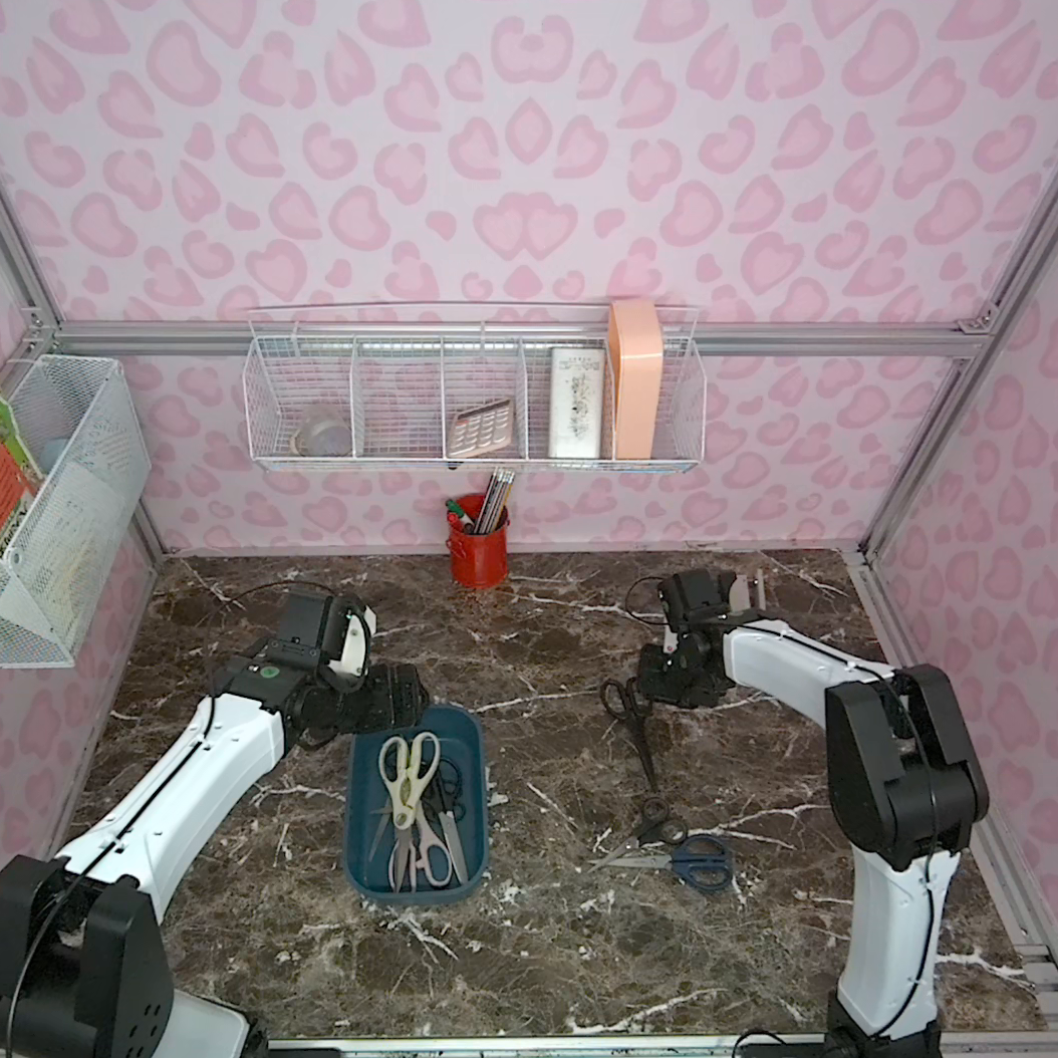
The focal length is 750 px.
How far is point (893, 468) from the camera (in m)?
1.15
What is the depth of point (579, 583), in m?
1.19
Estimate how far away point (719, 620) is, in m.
0.78
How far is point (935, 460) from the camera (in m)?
1.10
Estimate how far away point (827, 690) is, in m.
0.58
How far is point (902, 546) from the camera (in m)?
1.21
